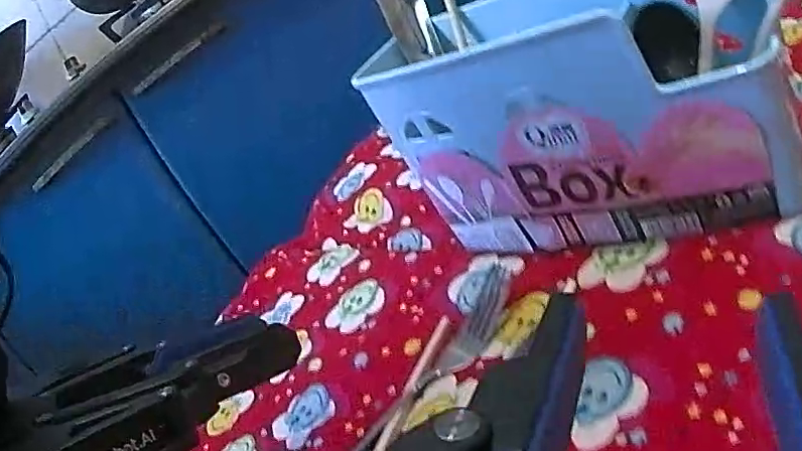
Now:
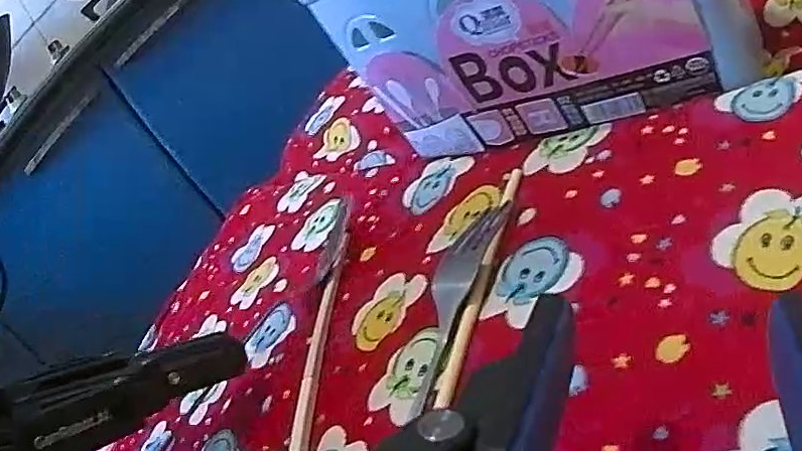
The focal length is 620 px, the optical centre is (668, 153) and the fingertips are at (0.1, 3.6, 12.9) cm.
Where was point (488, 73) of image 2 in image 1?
[548, 184]
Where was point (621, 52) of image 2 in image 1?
[685, 177]
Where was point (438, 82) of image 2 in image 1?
[494, 184]
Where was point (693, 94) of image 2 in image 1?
[752, 219]
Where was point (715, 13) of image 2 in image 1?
[782, 147]
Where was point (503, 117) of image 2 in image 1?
[557, 223]
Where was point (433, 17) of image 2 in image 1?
[498, 124]
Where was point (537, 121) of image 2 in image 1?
[592, 231]
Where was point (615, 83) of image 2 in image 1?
[675, 204]
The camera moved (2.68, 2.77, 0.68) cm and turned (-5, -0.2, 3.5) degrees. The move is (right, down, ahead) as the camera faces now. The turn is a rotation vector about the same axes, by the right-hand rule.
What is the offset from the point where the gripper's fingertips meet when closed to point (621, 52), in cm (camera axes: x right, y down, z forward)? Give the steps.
In image 1: (685, 177)
Lens distortion: small
Without the rotation = (685, 177) rotated by (5, 0.2, -3.5) degrees = (687, 122)
Shift in y = 122 - 52 = 70 px
Pixels from centre = 122 - 153 = -31 px
Depth = (focal length · move down - pixels from centre · move ahead) / shift = (620 · 2.77 - (-31) · 0.68) / 70 = (1717.4 - (-21.08)) / 70 = 1738.48 / 70 = 24.8 cm
Right of the camera = (x - centre x) · depth / focal length = (621 - 668) · 24.8 / 620 = -1.9 cm
Down from the camera = (y - centre y) · depth / focal length = (52 - 153) · 24.8 / 620 = -4.0 cm
Offset = (right, down, depth) - fingertips = (-1.9, -4.0, 24.8) - (0.1, 3.6, 12.9) = (-2.0, -7.6, 11.9) cm
Between the fingers? no
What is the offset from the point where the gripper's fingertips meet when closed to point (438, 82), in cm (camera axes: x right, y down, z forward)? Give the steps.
In image 1: (494, 184)
Lens distortion: too large to triangulate
Depth ≈ 26.5 cm
Right of the camera ≈ -10.4 cm
Down from the camera ≈ -3.2 cm
Offset = (right, down, depth) - fingertips = (-10.4, -3.2, 26.5) - (0.1, 3.6, 12.9) = (-10.5, -6.8, 13.6) cm
Between the fingers? no
